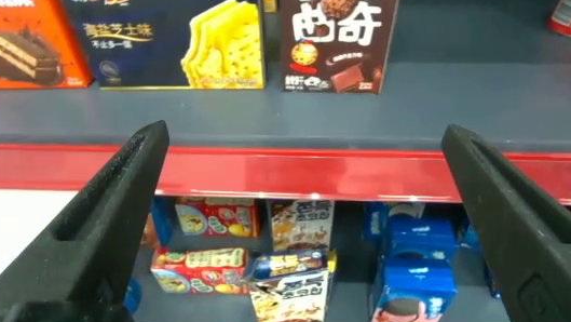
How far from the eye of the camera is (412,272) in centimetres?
49.3

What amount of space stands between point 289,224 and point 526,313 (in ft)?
1.672

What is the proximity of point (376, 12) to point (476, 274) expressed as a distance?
547 millimetres

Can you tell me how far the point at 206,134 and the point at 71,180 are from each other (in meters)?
0.119

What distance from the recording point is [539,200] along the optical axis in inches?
3.51

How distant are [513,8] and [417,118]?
28.8cm

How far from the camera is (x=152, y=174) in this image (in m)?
0.108

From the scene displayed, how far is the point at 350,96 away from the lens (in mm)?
318

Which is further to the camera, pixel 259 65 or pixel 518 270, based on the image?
pixel 259 65

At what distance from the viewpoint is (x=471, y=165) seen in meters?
0.106

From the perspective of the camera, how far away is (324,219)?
597 millimetres

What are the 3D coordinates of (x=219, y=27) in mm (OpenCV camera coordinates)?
(-53, -108, 285)

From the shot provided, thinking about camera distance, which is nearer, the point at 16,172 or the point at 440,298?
the point at 16,172

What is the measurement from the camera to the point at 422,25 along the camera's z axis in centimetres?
42.5

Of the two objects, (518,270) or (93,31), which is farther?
(93,31)

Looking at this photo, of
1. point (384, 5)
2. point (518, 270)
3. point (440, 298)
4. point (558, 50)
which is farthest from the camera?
point (440, 298)

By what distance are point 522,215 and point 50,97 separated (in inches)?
14.36

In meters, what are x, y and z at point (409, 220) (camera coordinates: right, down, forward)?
(0.192, 0.092, 0.560)

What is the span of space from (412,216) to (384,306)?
173 mm

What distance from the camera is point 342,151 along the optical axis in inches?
10.68

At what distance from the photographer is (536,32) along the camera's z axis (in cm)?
40.8

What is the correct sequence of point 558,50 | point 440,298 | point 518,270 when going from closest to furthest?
point 518,270
point 558,50
point 440,298

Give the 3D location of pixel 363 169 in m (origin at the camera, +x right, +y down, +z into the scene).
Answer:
(0.059, 0.006, 0.273)
